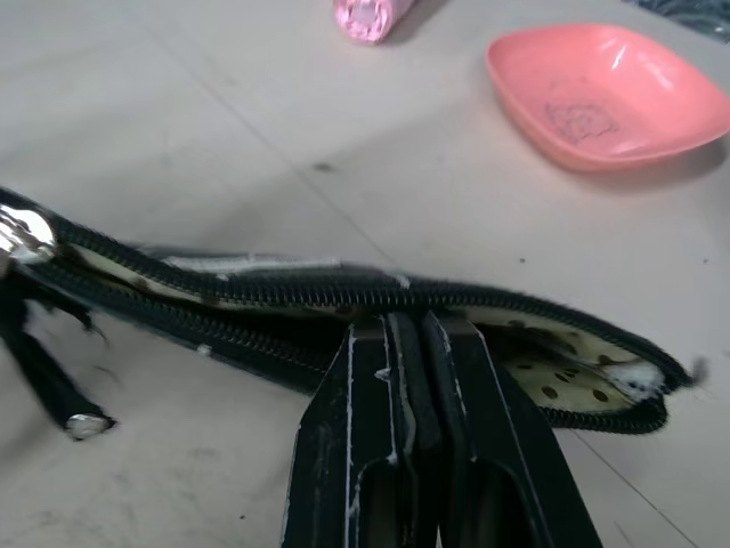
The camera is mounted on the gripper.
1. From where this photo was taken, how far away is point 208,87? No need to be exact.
32 cm.
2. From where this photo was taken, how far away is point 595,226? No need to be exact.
27 cm.
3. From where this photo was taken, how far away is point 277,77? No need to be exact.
34 cm.
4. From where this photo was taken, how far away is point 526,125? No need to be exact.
30 cm.
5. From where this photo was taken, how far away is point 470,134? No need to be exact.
31 cm.
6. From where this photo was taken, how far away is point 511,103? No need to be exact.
30 cm.
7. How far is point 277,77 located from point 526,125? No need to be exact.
18 cm.
